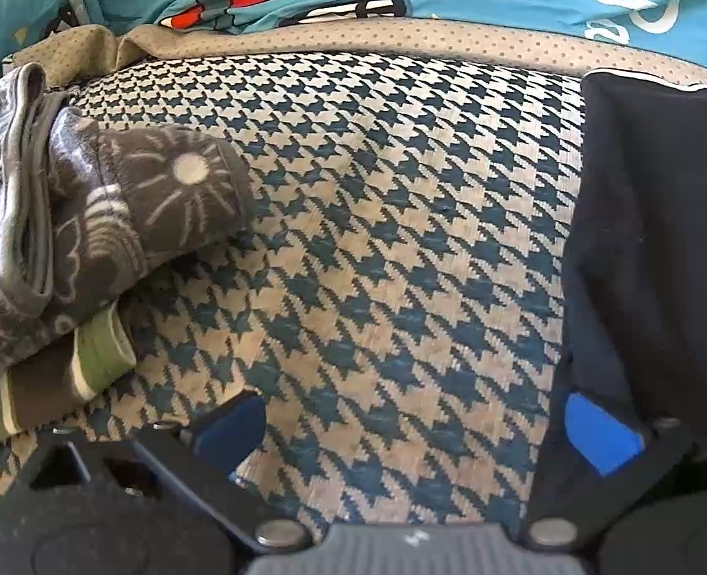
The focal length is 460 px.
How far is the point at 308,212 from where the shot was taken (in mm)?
217

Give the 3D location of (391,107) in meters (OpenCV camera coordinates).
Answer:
(0.021, -0.111, 0.271)

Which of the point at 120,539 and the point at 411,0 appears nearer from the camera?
the point at 120,539

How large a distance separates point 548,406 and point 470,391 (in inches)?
1.18

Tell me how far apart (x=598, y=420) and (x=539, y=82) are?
0.848ft

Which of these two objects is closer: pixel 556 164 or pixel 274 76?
pixel 556 164

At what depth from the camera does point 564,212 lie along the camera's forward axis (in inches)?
8.16

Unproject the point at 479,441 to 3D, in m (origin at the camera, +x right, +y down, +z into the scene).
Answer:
(0.043, 0.055, 0.153)

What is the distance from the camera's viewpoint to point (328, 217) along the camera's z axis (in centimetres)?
21.7

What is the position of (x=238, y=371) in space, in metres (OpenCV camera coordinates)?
(-0.045, 0.032, 0.174)

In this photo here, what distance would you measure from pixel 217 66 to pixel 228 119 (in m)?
0.10

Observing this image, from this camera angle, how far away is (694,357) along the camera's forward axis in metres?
0.15

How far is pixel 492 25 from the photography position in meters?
0.29

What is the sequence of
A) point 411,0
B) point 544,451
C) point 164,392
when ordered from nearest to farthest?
point 544,451, point 164,392, point 411,0

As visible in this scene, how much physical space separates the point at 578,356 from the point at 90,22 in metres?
0.55

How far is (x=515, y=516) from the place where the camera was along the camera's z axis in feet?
0.44

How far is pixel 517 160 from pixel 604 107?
5.7cm

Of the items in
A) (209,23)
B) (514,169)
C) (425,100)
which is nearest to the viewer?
(514,169)

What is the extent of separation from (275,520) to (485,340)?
12.9 cm

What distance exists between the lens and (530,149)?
0.769ft

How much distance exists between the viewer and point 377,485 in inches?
5.84

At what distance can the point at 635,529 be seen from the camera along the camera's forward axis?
0.05 meters

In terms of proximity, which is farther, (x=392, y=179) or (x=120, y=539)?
(x=392, y=179)
